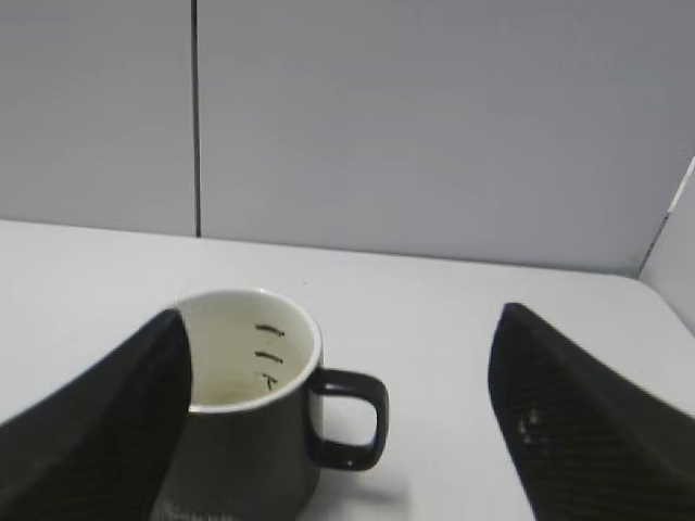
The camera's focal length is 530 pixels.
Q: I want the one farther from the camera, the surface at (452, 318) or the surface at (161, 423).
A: the surface at (452, 318)
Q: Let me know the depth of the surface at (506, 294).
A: 41.0cm
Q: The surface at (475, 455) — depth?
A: 28.1cm
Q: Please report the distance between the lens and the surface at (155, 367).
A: 10.0cm
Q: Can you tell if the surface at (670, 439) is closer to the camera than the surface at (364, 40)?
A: yep
